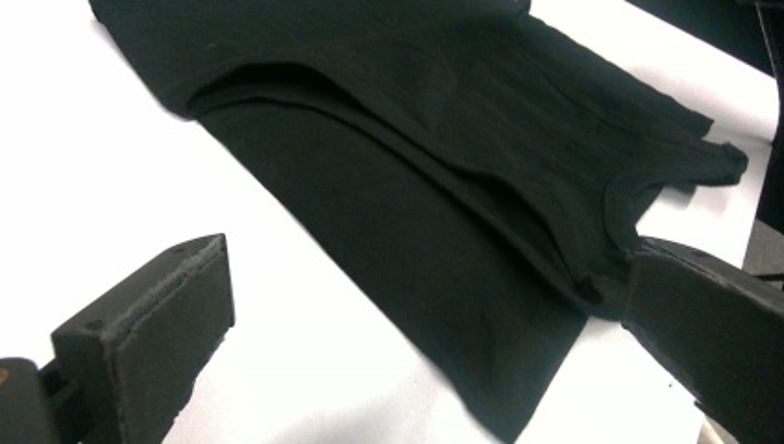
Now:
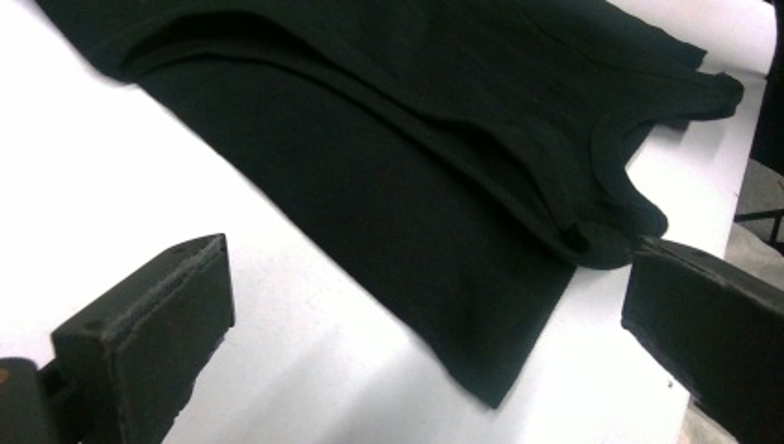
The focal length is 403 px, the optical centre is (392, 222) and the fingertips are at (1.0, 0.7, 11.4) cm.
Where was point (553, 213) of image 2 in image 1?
[568, 265]
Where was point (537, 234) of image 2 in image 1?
[553, 283]
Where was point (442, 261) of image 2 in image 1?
[463, 301]
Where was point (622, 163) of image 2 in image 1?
[633, 221]
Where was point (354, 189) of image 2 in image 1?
[385, 229]
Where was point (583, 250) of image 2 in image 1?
[595, 302]
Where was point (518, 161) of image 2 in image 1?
[537, 214]
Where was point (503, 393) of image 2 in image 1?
[519, 431]
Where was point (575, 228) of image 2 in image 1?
[589, 281]
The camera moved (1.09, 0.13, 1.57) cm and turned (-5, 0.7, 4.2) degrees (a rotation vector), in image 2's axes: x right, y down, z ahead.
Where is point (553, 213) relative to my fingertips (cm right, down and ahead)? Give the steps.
Same point in image 1: (568, 265)
Lens distortion: small
With the camera's turn undone = (568, 265) rotated by (5, -0.7, -4.2) degrees = (563, 217)
Parallax in x = 563 - 553 = 10 px
Pixels from centre = 563 - 392 = 171 px
Depth = (focal length · move right - pixels from centre · move ahead) / parallax = (403 · 1.09 - 171 · 1.57) / 10 = (439.27 - 268.47) / 10 = 170.8 / 10 = 17.1 cm
Right of the camera = (x - centre x) · depth / focal length = (553 - 392) · 17.1 / 403 = 6.8 cm
Down from the camera = (y - centre y) · depth / focal length = (213 - 222) · 17.1 / 403 = -0.4 cm
From the fingertips = (right, down, depth) - fingertips = (6.8, -0.4, 17.1) - (1.0, 0.7, 11.4) = (5.8, -1.1, 5.7) cm
Between the fingers? no
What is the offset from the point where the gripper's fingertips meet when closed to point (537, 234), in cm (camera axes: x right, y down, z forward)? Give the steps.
Same point in image 1: (553, 283)
Lens distortion: small
With the camera's turn undone = (553, 283) rotated by (5, -0.7, -4.2) degrees = (549, 236)
Parallax in x = 549 - 537 = 12 px
Pixels from centre = 549 - 392 = 157 px
Depth = (focal length · move right - pixels from centre · move ahead) / parallax = (403 · 1.09 - 157 · 1.57) / 12 = (439.27 - 246.49) / 12 = 192.78 / 12 = 16.1 cm
Right of the camera = (x - centre x) · depth / focal length = (537 - 392) · 16.1 / 403 = 5.8 cm
Down from the camera = (y - centre y) · depth / focal length = (234 - 222) · 16.1 / 403 = 0.5 cm
From the fingertips = (right, down, depth) - fingertips = (5.8, 0.5, 16.1) - (1.0, 0.7, 11.4) = (4.8, -0.2, 4.7) cm
Between the fingers? no
